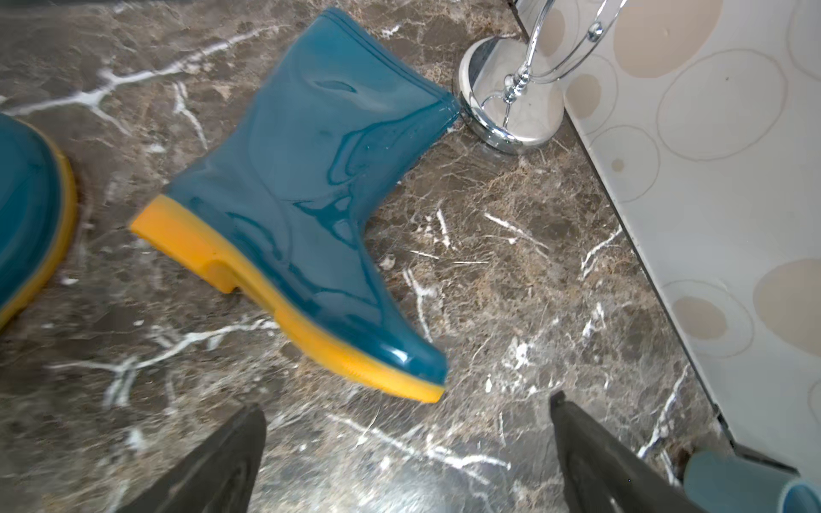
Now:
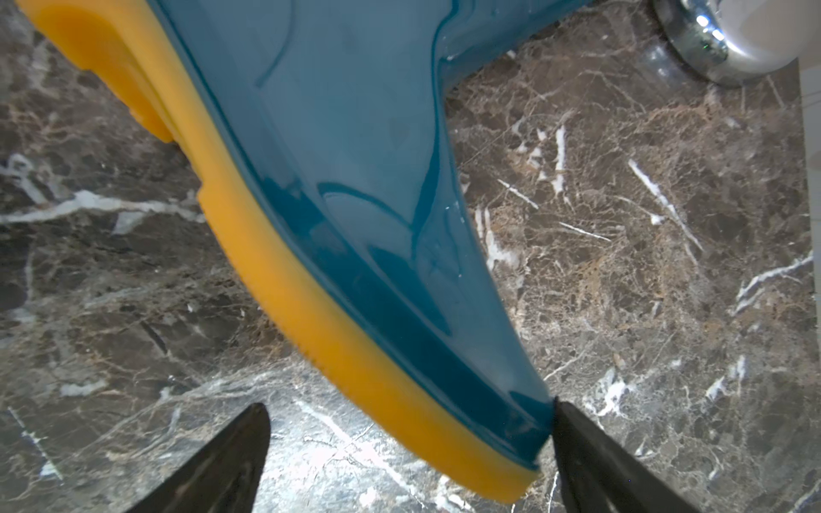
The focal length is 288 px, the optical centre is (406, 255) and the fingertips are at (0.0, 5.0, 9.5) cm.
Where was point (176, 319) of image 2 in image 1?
[251, 388]
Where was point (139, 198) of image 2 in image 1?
[218, 327]
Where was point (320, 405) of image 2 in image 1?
[342, 413]
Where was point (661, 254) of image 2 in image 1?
[522, 259]
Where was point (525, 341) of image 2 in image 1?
[454, 337]
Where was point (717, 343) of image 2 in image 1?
[578, 300]
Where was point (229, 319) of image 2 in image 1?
[279, 378]
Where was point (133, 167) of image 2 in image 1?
[212, 312]
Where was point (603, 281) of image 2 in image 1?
[491, 286]
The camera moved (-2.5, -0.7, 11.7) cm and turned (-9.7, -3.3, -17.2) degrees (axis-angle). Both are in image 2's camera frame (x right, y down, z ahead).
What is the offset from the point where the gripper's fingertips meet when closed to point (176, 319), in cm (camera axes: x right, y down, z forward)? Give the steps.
In image 1: (251, 388)
Lens distortion: small
Without the rotation = (251, 388) rotated by (9.7, 3.3, 17.2) degrees = (255, 286)
Disparity in x = 255 - 176 = 79 px
Pixels from centre = 255 - 406 = -151 px
Depth = (focal length × move right - pixels from centre × move ahead) / disparity = (288 × (-2.5) - (-151) × 11.7) / 79 = (-720 - (-1766.7)) / 79 = 1046.7 / 79 = 13.2 cm
Right of the camera ≈ -10.6 cm
Down from the camera ≈ 2.8 cm
Offset = (right, down, depth) - fingertips = (-10.6, 2.8, 13.2) - (0.0, 5.0, 9.5) = (-10.6, -2.2, 3.7) cm
Between the fingers? no
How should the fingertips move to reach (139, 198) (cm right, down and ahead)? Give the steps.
In image 1: (218, 327)
Lens distortion: small
Without the rotation = (218, 327) rotated by (9.7, 3.3, 17.2) degrees = (237, 223)
Disparity in x = 237 - 139 = 98 px
Pixels from centre = 237 - 406 = -169 px
Depth = (focal length × move right - pixels from centre × move ahead) / disparity = (288 × (-2.5) - (-169) × 11.7) / 98 = (-720 - (-1977.3)) / 98 = 1257.3 / 98 = 12.8 cm
Right of the camera ≈ -11.9 cm
Down from the camera ≈ -2.4 cm
Offset = (right, down, depth) - fingertips = (-11.9, -2.4, 12.8) - (0.0, 5.0, 9.5) = (-11.9, -7.4, 3.3) cm
Between the fingers? no
